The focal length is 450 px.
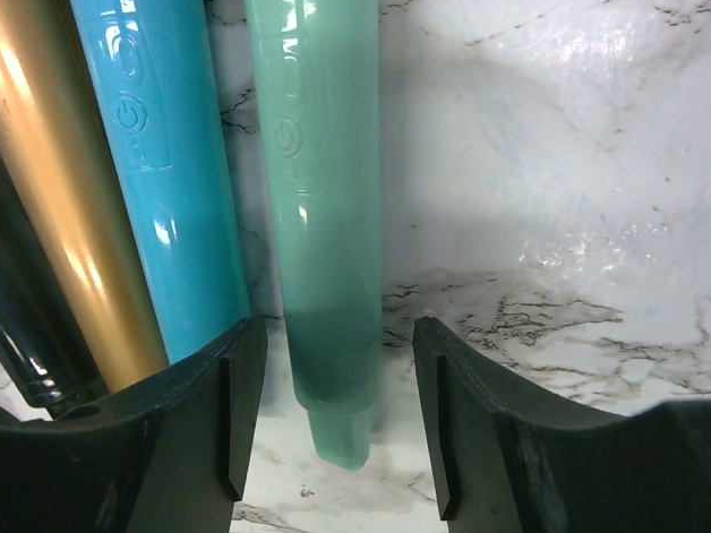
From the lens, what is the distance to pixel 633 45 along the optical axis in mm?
120

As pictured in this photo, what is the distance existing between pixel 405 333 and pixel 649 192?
0.090 m

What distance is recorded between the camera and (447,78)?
0.133 m

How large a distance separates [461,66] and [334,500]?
18.8 centimetres

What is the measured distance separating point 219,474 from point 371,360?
0.200ft

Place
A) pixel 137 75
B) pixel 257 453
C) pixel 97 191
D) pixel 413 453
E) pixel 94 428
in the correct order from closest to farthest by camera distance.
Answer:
pixel 94 428 → pixel 137 75 → pixel 97 191 → pixel 413 453 → pixel 257 453

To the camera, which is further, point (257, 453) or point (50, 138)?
point (257, 453)

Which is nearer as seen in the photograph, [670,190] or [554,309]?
[670,190]

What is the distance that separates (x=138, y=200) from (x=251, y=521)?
0.173 m

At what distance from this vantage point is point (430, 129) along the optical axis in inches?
5.47

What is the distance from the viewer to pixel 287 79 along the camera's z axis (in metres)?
0.108

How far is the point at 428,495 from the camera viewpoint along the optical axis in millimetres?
190

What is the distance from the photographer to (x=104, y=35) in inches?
4.52

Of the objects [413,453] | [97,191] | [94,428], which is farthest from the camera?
[413,453]

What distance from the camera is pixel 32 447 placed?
43mm

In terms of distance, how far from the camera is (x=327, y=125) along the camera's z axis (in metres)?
0.112

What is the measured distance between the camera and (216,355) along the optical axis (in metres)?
0.105

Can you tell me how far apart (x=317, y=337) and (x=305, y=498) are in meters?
0.114

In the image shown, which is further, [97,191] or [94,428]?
[97,191]

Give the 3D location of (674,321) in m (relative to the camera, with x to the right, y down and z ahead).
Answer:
(0.103, 0.018, 0.142)

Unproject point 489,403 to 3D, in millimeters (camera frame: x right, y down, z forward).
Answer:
(23, 23, 75)

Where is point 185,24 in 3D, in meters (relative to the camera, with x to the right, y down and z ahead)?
(-0.045, -0.064, 0.117)

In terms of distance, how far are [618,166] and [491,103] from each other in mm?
42
